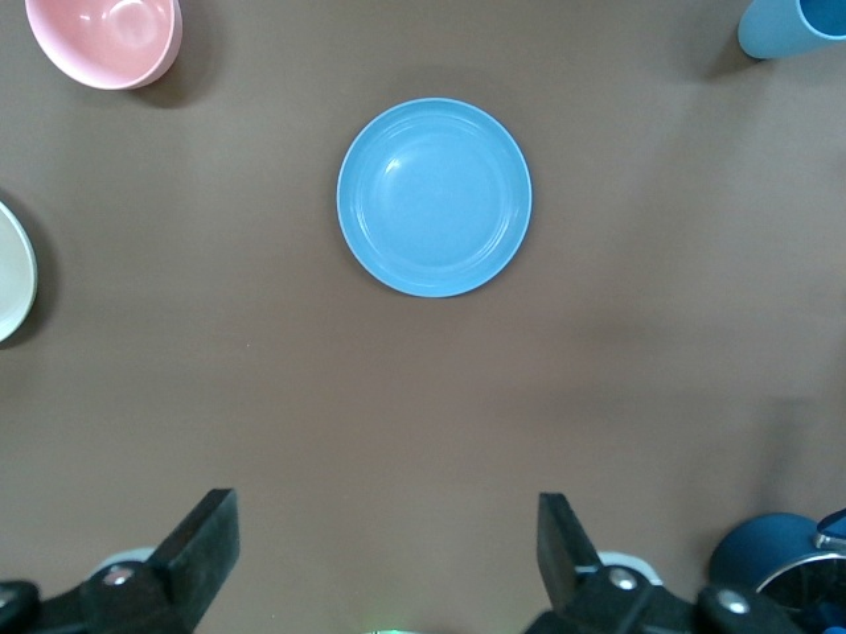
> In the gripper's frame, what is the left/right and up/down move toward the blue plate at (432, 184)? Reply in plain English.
Relative to where the gripper currently aims, the blue plate lies 0.8 inches to the right and 6.2 inches up.
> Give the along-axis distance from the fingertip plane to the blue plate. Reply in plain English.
Ignoring sideways offset, the blue plate is ahead of the fingertips along the approach axis by 15.5 inches.
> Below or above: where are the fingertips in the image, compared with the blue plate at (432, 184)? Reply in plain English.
The fingertips appear below the blue plate at (432, 184) in the image.
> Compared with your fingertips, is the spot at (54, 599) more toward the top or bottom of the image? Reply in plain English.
The spot at (54, 599) is closer to the bottom edge than the fingertips.
